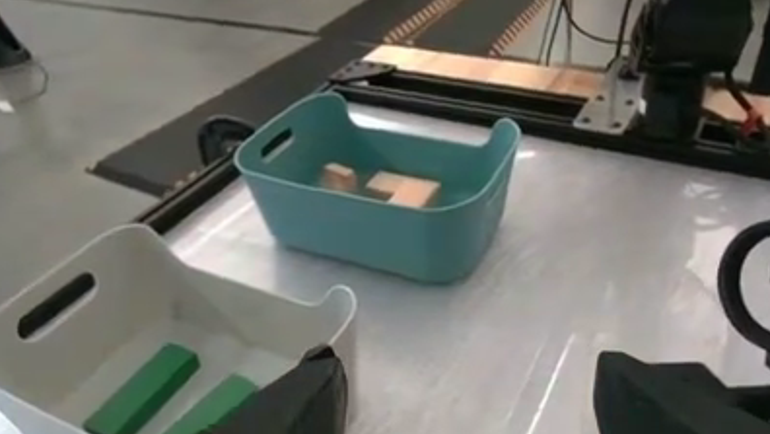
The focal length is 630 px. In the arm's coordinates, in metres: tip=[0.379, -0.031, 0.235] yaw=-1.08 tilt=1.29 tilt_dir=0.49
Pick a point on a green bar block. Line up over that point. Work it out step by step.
Green bar block: at (166, 370)
Where the gripper would land: below the image
Error right in the image ≈ -0.179 m
Error up in the image ≈ 0.223 m
Image right, in the arm's axes = (cos(yaw), sin(yaw)) = (cos(-1.08), sin(-1.08)) = (0.471, -0.882)
Image up, in the arm's axes = (-sin(yaw), cos(yaw)) = (0.882, 0.471)
Move = error right · image right + error up · image up = -0.179 · (0.471, -0.882) + 0.223 · (0.882, 0.471) = (0.112, 0.263) m
Goal = tip + move = (0.379, -0.031) + (0.112, 0.263) = (0.491, 0.232) m
Distance to move = √(0.112² + 0.263²) = 0.286 m
Lined up before moving (within 0.02 m)? 0.286 ≥ 0.02, so no
